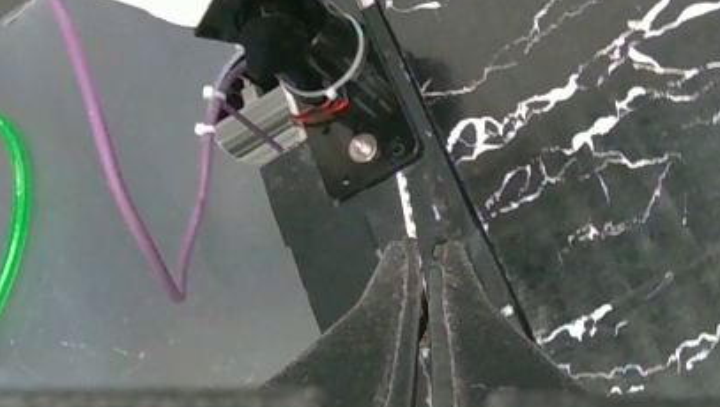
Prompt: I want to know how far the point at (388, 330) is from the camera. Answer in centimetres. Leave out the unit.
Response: 9.9

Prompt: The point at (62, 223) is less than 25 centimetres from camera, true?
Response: Nope.

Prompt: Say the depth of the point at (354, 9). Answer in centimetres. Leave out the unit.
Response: 53.8

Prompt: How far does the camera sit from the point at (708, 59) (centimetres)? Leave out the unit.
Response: 41.5

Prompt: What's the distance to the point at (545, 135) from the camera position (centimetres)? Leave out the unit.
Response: 45.0

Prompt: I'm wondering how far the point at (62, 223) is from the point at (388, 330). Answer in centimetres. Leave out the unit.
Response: 57.1

